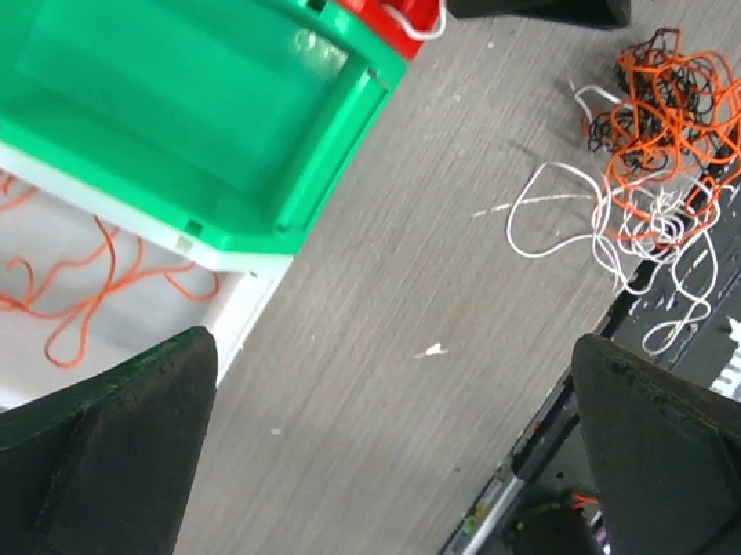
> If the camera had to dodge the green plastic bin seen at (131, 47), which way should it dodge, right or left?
Right
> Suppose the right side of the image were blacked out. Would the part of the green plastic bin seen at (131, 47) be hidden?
No
